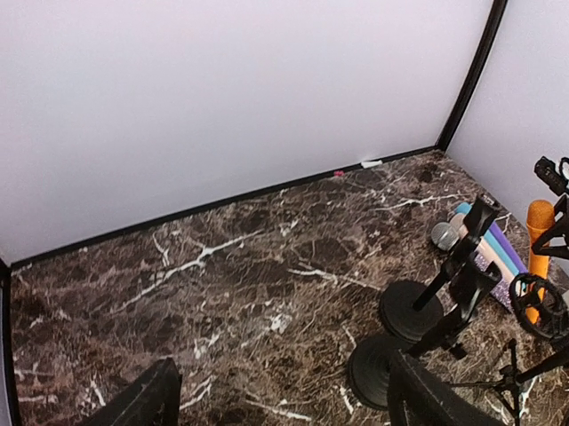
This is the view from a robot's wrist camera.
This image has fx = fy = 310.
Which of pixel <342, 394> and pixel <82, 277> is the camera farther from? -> pixel <82, 277>
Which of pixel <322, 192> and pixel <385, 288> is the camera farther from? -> pixel <322, 192>
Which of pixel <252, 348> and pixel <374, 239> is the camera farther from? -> pixel <374, 239>
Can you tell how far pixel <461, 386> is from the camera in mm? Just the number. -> 348
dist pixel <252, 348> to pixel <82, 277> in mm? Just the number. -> 288
